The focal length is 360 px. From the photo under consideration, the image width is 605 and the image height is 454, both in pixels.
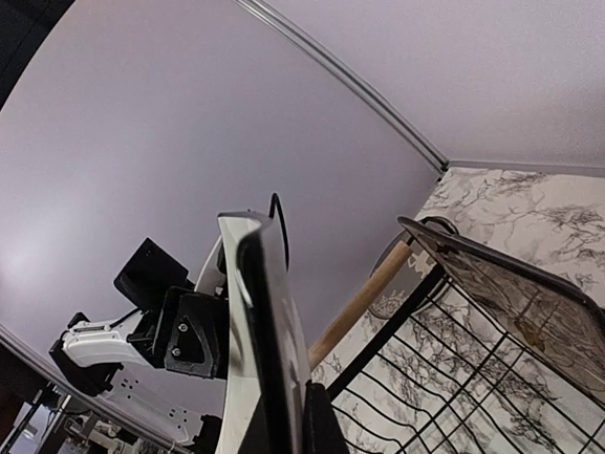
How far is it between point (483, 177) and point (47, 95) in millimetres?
954

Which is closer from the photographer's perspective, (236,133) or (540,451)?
(540,451)

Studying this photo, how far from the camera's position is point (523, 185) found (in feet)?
1.702

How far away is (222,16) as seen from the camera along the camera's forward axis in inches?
27.55

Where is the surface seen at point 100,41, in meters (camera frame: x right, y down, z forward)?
(-0.453, -0.421, 0.653)

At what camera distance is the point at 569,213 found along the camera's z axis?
15.84 inches

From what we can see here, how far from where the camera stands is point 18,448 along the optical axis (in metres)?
2.352

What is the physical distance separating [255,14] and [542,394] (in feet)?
2.797

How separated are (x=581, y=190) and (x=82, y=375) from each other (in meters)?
0.802

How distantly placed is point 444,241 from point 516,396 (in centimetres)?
23.5

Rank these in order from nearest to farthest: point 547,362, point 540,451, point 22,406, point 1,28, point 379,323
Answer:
point 540,451 < point 547,362 < point 379,323 < point 1,28 < point 22,406

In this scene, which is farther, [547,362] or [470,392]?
[470,392]

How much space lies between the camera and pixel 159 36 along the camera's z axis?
680 mm

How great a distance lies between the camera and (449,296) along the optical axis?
0.526m

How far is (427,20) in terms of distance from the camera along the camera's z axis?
43.1 cm

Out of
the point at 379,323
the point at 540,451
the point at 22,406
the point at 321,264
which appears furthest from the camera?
the point at 22,406

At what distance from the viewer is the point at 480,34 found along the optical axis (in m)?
0.380

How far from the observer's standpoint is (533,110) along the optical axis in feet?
1.415

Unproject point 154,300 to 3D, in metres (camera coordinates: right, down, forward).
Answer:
(-0.150, 0.076, 0.343)

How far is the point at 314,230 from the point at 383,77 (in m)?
0.367

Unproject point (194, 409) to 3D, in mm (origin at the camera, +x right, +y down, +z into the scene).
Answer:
(-274, 476, 829)

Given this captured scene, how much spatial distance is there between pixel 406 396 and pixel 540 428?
0.217 m

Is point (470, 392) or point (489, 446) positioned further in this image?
point (470, 392)
